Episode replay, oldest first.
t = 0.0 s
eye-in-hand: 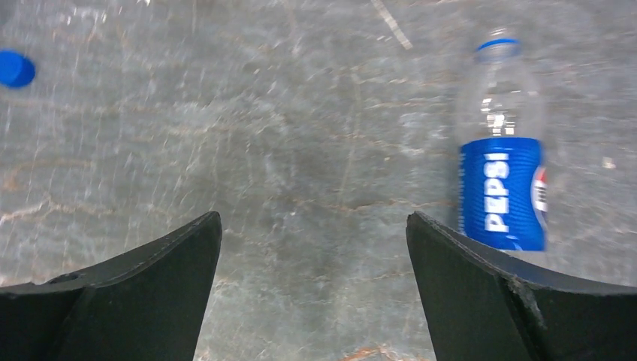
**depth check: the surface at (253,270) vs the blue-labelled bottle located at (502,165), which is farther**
the surface at (253,270)

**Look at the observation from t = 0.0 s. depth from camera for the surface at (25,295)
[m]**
0.051 meters

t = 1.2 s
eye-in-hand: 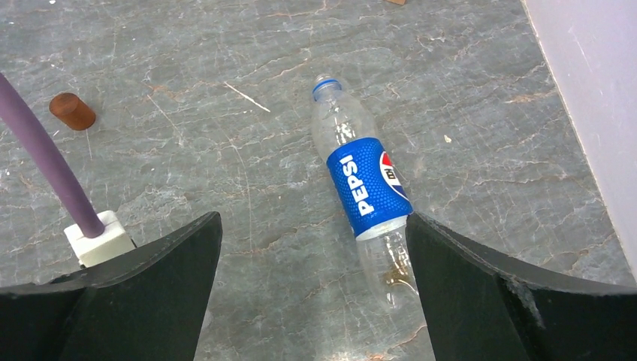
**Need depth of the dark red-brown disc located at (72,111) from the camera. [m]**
0.330 meters

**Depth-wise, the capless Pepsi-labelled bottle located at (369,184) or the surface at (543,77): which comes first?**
the capless Pepsi-labelled bottle located at (369,184)

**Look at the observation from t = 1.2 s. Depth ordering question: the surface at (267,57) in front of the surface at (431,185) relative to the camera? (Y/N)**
N

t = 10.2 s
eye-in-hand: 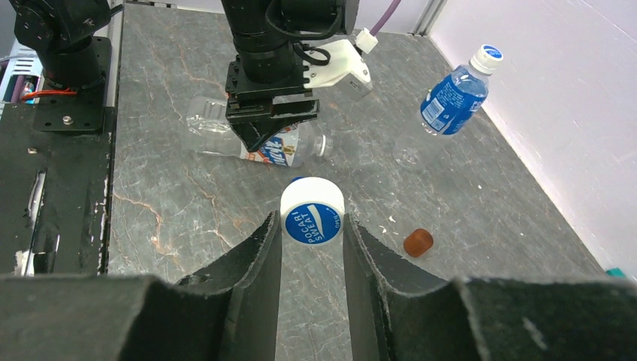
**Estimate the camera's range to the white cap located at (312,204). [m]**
0.136 meters

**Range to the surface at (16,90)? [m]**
0.418 meters

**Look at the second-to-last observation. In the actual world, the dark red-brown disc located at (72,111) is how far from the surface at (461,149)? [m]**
0.410 meters

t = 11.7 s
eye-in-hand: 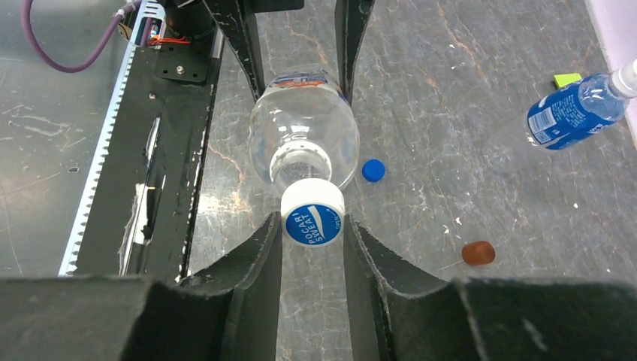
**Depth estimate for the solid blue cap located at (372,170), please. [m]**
0.443 meters

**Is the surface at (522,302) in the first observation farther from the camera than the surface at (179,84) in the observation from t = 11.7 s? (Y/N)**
N

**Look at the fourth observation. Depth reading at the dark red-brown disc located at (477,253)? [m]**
0.408 meters

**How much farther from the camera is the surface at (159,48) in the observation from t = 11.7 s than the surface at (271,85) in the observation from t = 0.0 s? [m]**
0.177 meters

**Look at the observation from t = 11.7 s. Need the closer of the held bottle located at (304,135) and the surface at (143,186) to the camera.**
the held bottle located at (304,135)

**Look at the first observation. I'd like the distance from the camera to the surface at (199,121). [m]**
0.278 meters

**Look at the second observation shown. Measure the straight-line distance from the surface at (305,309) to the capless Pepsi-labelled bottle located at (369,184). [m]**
0.124 meters

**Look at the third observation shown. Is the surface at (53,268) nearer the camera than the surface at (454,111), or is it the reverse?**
the surface at (53,268)

